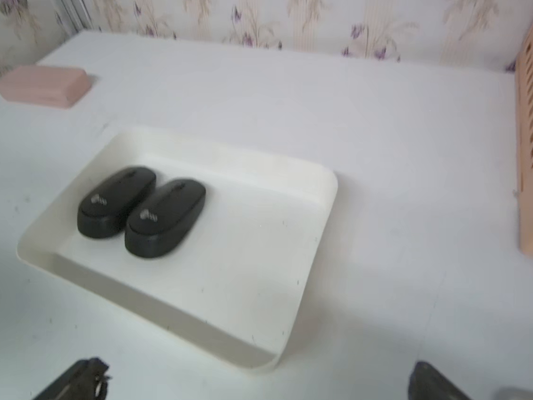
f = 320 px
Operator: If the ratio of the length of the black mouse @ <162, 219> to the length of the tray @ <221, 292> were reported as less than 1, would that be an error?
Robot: no
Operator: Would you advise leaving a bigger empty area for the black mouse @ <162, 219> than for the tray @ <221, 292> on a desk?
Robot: no
